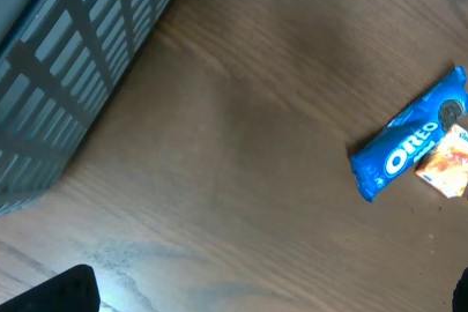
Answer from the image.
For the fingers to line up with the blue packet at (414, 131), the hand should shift 154 millimeters to the right.
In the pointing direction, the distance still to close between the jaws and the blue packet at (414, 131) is 312 millimeters.
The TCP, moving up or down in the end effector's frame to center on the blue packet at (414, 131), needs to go 87 millimeters down.
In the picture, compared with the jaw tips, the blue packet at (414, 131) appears higher.
